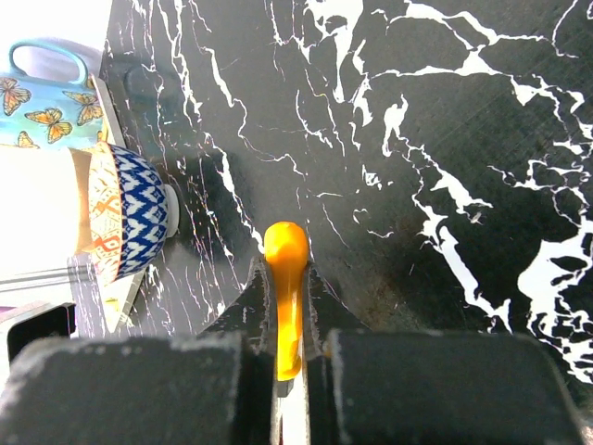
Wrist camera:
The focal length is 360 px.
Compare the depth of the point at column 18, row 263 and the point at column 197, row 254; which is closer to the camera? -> That's the point at column 197, row 254.
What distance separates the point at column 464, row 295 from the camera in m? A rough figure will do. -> Roughly 0.13 meters from the viewpoint.
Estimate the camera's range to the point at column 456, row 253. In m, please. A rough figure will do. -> Looks like 0.13 meters.
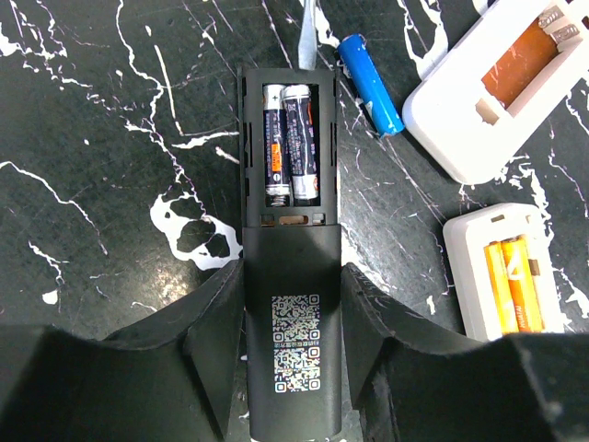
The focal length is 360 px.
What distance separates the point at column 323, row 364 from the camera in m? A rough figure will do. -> Roughly 0.14 meters from the viewpoint.
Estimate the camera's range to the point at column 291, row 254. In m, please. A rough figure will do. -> Looks like 0.13 meters.
